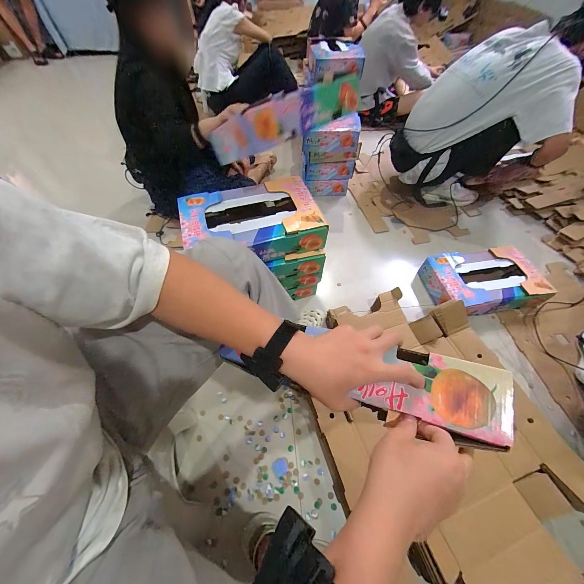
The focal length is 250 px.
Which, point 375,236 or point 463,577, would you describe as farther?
point 375,236

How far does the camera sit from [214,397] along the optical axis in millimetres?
826

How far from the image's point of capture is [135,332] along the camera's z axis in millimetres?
371

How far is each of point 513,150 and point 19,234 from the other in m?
2.044

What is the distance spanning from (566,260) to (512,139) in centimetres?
68.0

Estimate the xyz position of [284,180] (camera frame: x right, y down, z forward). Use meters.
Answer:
(-0.026, -0.377, 0.837)

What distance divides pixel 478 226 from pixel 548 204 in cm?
46.0

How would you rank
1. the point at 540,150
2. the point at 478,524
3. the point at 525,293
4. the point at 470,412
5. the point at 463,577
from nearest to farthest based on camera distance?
1. the point at 470,412
2. the point at 463,577
3. the point at 478,524
4. the point at 525,293
5. the point at 540,150

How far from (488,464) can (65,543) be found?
0.960 metres

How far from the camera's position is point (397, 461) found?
0.803 ft

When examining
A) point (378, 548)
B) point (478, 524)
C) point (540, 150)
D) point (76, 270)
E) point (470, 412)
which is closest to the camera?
point (378, 548)

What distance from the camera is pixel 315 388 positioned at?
306mm

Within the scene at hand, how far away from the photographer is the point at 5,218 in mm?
196

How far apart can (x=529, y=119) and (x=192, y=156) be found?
5.193 feet

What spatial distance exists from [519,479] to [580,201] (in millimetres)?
1601

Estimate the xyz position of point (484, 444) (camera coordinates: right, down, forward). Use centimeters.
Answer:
(22.9, 18.2, 29.4)

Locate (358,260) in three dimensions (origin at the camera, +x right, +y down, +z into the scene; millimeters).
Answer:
(319, -150, 1194)

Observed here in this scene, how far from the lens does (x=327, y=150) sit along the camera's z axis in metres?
1.208

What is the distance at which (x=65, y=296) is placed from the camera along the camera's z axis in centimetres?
23.9

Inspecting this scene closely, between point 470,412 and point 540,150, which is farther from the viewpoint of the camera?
point 540,150

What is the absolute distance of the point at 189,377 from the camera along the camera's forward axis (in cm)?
43.8

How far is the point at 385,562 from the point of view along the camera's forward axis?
0.619 ft

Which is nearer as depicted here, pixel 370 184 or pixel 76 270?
pixel 76 270
